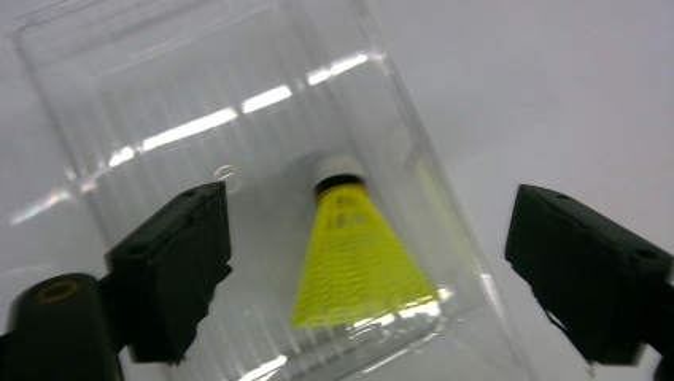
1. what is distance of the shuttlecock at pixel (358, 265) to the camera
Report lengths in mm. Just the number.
153
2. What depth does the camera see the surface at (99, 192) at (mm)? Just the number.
182
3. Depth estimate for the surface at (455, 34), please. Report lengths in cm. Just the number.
20.1
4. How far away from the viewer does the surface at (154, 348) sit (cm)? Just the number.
6.8
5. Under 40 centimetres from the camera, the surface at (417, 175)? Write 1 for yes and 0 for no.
1
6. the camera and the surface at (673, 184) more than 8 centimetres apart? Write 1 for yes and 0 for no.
1
